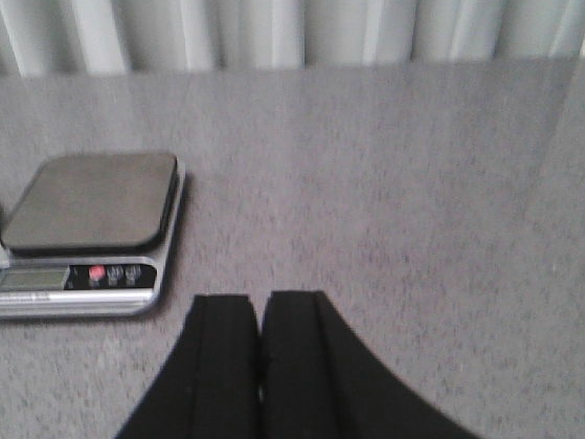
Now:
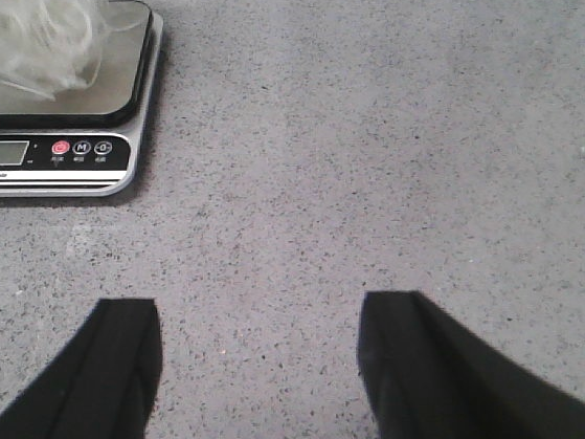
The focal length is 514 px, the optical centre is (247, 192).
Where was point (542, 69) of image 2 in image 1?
[513, 199]
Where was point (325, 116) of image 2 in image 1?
[326, 241]
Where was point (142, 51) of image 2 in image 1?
[168, 191]
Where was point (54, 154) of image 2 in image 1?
[92, 279]
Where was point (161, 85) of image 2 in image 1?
[183, 218]
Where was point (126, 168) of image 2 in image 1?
[152, 290]
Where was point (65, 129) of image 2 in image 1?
[101, 257]
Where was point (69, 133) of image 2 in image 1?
[105, 261]
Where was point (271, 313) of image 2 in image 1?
hidden
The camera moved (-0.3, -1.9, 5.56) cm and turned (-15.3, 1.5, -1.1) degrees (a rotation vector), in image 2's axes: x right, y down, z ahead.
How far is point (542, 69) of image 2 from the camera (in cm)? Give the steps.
Match in image 1: (513, 199)
Lens distortion: small
Without the rotation = (513, 199) rotated by (15.3, -1.5, 1.1) degrees = (505, 65)
Shift in x = 505 - 542 = -37 px
Pixels from centre = 505 - 247 = 258 px
Depth = (focal length * move right - pixels from centre * move ahead) / shift = (514 * (-0.3) - 258 * 5.56) / (-37) = (-154.2 - 1434.48) / (-37) = -1588.68 / (-37) = 42.9 cm
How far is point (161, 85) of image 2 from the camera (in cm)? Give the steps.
Match in image 1: (183, 218)
Lens distortion: small
Without the rotation = (183, 218) rotated by (15.3, -1.5, 1.1) degrees = (168, 77)
Shift in y = 77 - 85 = -8 px, too small to triangulate
Depth by eye ≈ 42.9 cm
